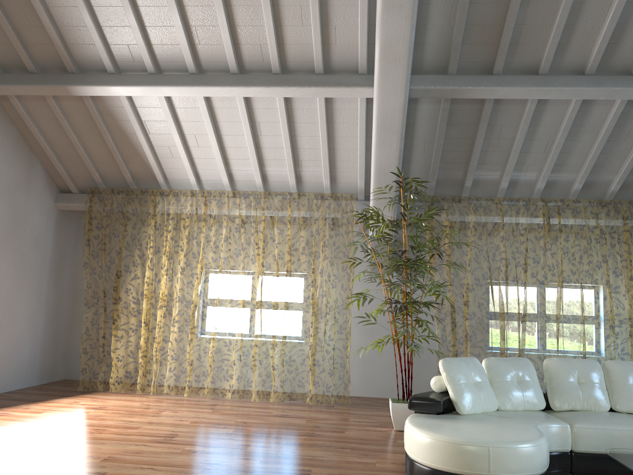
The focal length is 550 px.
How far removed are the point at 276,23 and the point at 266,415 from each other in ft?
12.8

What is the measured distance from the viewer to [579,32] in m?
4.89

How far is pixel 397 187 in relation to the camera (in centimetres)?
561

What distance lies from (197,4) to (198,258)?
36.9ft

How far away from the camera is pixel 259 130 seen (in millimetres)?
6220

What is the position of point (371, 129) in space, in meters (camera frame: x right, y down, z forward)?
(0.61, -1.20, 6.08)

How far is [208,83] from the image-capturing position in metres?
5.43

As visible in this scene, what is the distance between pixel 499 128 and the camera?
5.91 metres

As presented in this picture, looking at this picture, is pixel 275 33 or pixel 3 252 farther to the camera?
pixel 3 252

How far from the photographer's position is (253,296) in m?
14.2

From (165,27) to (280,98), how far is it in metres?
1.30

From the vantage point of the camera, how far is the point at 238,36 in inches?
205

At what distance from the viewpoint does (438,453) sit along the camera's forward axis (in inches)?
133

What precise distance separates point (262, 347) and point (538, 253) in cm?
704

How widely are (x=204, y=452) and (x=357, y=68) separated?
3.74 m

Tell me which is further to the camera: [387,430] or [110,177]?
[110,177]

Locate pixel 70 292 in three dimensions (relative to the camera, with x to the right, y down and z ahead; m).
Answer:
(-3.49, 0.79, 7.79)

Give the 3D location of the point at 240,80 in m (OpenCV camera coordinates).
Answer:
(-0.75, -1.55, 5.42)

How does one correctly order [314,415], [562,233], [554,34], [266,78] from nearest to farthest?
[554,34] < [266,78] < [314,415] < [562,233]

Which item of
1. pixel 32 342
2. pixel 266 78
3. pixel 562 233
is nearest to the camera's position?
pixel 266 78

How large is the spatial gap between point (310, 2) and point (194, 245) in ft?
38.3

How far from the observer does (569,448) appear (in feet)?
13.0

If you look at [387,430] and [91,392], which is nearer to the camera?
[387,430]
